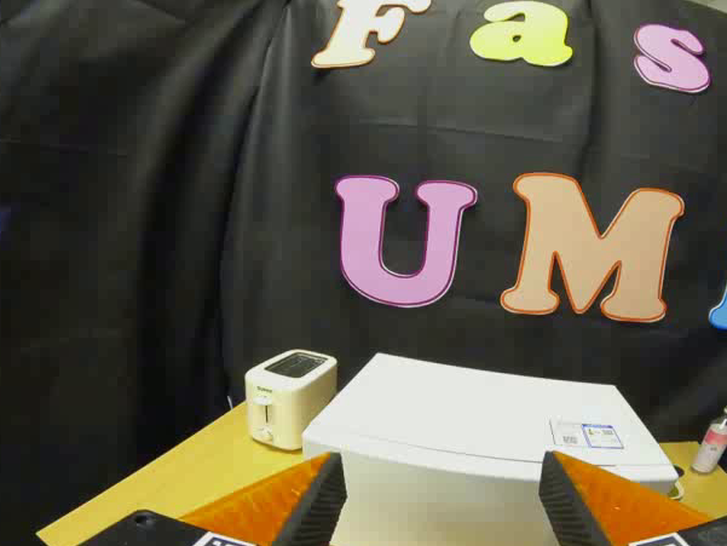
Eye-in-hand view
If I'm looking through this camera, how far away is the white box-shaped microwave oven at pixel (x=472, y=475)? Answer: The camera is 293 mm from the white box-shaped microwave oven at pixel (x=472, y=475).
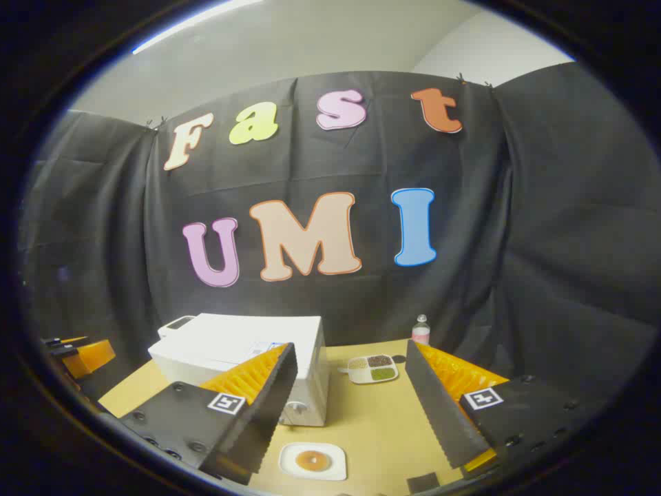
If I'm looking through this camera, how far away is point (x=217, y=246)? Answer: The camera is 758 mm from point (x=217, y=246).
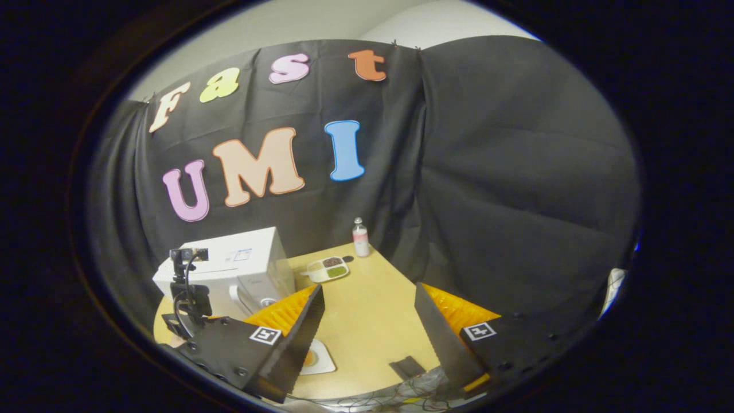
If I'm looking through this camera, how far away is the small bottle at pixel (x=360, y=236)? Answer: The camera is 721 mm from the small bottle at pixel (x=360, y=236).
